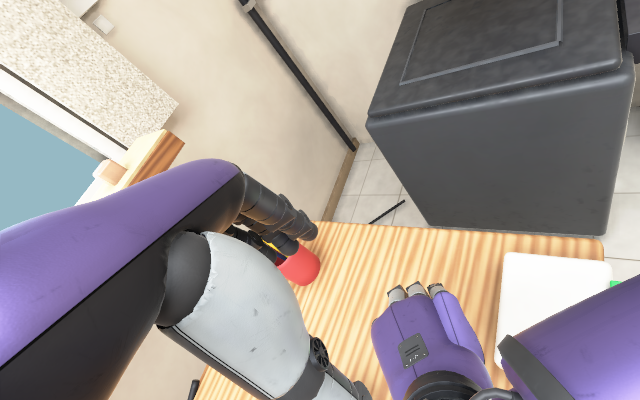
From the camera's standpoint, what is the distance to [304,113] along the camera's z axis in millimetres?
1909

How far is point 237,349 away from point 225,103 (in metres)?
1.512

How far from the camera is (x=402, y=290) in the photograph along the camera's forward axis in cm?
52.8

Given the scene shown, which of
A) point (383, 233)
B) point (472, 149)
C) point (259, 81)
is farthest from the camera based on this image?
point (259, 81)

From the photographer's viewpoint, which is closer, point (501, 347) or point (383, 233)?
point (501, 347)

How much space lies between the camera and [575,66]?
2.372 feet

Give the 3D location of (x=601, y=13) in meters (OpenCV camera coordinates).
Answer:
(0.719, -0.476, 0.761)

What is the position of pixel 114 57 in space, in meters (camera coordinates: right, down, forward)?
(-0.710, -0.492, 1.029)

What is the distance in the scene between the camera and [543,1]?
89.6 centimetres

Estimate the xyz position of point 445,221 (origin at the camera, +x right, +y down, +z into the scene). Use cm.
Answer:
(64.5, 11.0, 153.1)

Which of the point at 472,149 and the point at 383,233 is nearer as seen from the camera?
the point at 383,233

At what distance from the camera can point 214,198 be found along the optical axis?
157mm

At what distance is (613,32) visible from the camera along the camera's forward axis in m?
0.716

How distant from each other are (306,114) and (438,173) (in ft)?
3.334

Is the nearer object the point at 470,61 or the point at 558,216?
the point at 470,61

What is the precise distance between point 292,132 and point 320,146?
273 millimetres

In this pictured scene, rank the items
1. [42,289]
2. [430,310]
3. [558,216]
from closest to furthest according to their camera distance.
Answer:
[42,289] < [430,310] < [558,216]

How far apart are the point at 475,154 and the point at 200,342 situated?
111.7cm

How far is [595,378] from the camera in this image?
157 mm

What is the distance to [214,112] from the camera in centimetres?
142.4

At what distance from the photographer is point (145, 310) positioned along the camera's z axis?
0.096 meters

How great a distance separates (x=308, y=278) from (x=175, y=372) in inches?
34.47

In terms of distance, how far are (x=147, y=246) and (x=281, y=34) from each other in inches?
75.09
